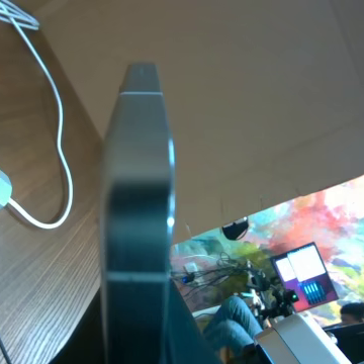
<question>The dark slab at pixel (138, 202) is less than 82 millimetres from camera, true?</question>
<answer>yep</answer>
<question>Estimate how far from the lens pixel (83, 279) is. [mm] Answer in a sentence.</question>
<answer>In this image, the depth of pixel (83, 279) is roughly 621 millimetres.</answer>
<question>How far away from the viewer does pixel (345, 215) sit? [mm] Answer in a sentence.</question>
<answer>Measured from the camera, pixel (345, 215) is 2616 millimetres away.</answer>
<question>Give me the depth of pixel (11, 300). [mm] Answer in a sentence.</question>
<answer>Pixel (11, 300) sits 443 millimetres from the camera.</answer>
